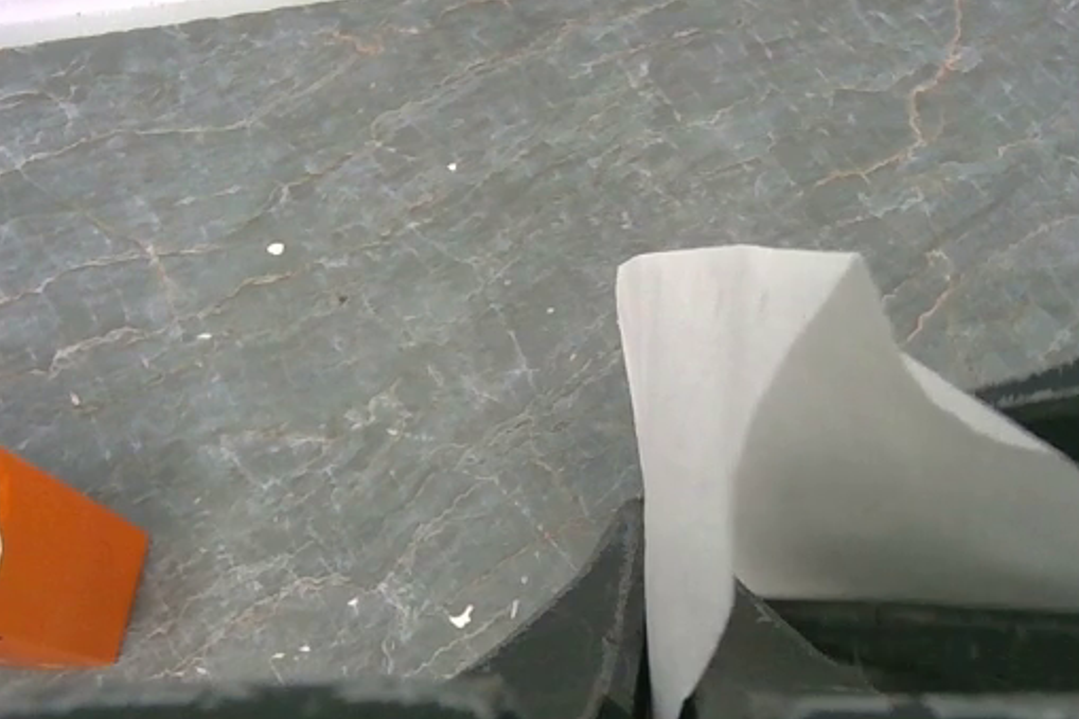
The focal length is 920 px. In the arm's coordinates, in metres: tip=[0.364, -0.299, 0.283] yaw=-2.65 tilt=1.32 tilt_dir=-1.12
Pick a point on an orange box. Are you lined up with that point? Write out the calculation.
Orange box: at (32, 620)
Spot straight below the gripper: (655, 520)
Gap right in the picture: about -0.176 m
Gap up in the picture: about 0.016 m (measured in the arm's xy plane; from this camera angle, the point appears below the landing spot)
Picture right, in the arm's axes = (cos(yaw), sin(yaw)) = (cos(-2.65), sin(-2.65)) = (-0.882, -0.472)
Picture up, in the arm's axes = (-sin(yaw), cos(yaw)) = (0.472, -0.882)
Move = gap right * picture right + gap up * picture up = -0.176 * (-0.882, -0.472) + 0.016 * (0.472, -0.882) = (0.163, 0.069) m
Goal = tip + move = (0.364, -0.299) + (0.163, 0.069) = (0.527, -0.230) m
Length of the move = sqrt(0.163^2 + 0.069^2) = 0.177 m
Lined up (within 0.02 m)? 0.177 >= 0.02, so no
